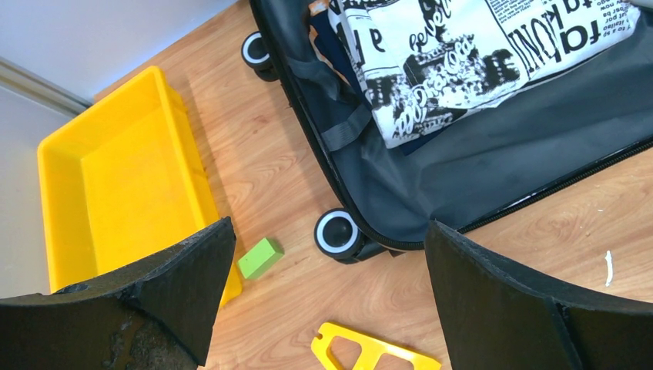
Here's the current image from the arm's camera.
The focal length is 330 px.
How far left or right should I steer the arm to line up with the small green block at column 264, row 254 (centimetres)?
7.9 centimetres to the left to line up with the small green block at column 264, row 254.
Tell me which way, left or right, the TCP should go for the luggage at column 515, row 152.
Right, as far as I can tell.
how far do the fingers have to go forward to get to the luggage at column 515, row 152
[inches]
The luggage at column 515, row 152: 5.7 inches.
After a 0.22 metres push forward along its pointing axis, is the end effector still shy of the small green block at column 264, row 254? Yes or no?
No.
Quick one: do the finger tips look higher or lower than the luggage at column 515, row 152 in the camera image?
In the camera image, the finger tips appear lower than the luggage at column 515, row 152.
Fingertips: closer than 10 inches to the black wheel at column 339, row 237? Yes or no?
Yes.
